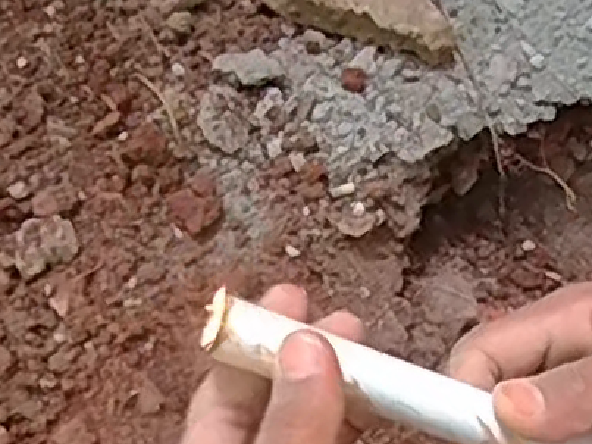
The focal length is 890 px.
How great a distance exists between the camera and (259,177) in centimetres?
76.3

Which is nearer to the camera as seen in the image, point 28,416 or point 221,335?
point 221,335

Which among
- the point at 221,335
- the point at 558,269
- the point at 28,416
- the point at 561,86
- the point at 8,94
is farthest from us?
the point at 558,269

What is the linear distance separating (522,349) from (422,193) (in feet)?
1.543

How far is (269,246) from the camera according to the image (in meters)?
0.741

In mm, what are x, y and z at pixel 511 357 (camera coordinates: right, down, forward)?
(80, 50, 330)

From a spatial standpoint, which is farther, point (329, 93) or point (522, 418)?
point (329, 93)

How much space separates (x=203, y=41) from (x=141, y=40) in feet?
0.185

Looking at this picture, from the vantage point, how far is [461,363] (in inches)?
13.03

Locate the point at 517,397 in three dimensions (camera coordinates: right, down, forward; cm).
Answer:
(7.5, 5.9, 30.1)

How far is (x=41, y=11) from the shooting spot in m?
0.819

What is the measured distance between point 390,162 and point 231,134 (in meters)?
0.141

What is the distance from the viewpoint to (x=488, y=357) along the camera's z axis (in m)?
0.331

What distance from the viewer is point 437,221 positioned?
86.8 cm

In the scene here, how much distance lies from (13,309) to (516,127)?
18.24 inches

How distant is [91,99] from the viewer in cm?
77.3

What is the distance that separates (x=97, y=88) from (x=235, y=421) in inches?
21.35

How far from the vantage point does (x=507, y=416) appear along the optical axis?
29.9 centimetres

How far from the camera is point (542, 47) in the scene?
82.8 centimetres

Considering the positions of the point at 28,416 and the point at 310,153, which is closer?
the point at 28,416

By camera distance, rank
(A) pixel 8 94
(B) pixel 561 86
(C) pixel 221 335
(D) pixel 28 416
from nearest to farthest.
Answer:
1. (C) pixel 221 335
2. (D) pixel 28 416
3. (A) pixel 8 94
4. (B) pixel 561 86

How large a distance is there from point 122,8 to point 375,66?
0.803 ft

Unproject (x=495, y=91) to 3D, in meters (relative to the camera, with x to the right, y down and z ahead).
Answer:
(0.185, -0.120, 0.812)
